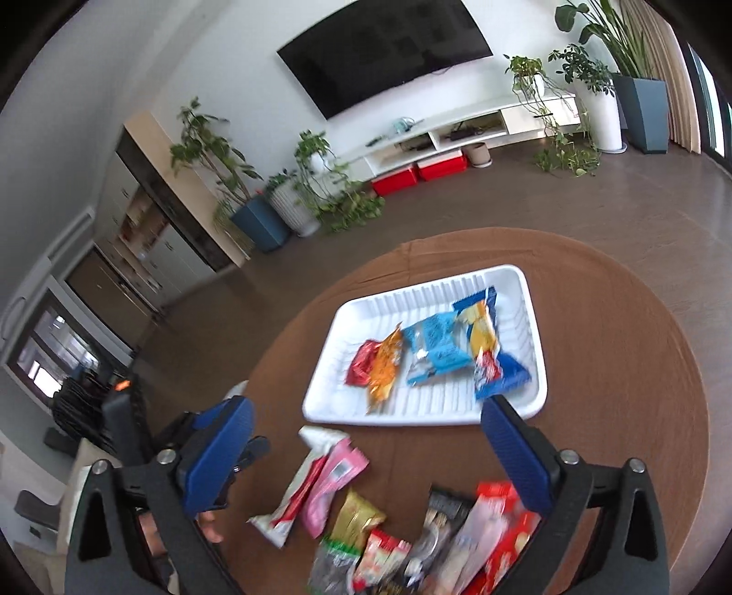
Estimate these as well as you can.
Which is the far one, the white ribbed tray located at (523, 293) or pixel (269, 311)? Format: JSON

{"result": "pixel (269, 311)"}

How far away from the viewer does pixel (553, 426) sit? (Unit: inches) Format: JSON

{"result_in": 7.5}

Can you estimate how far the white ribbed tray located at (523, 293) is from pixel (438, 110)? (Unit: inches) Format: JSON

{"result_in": 73.4}

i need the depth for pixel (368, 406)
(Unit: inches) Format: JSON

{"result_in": 12.1}

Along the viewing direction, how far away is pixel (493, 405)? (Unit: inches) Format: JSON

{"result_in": 3.7}

